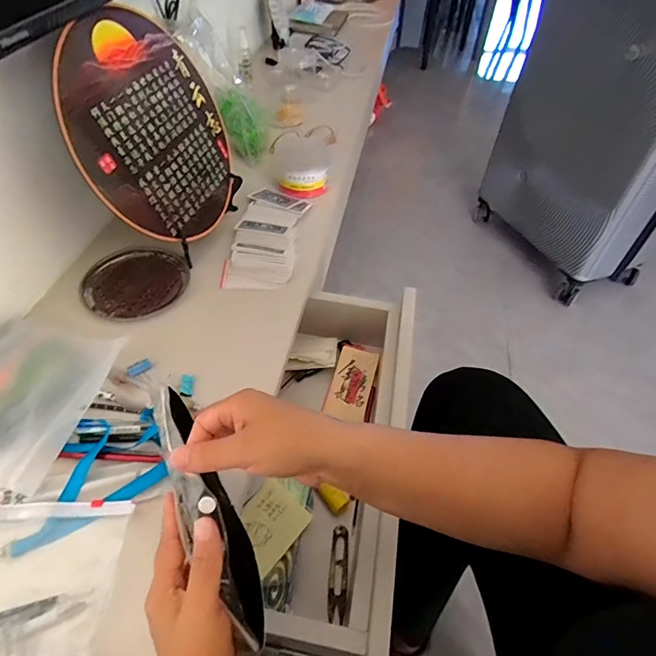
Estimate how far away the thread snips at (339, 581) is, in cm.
52.5
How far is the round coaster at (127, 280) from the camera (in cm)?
64.4
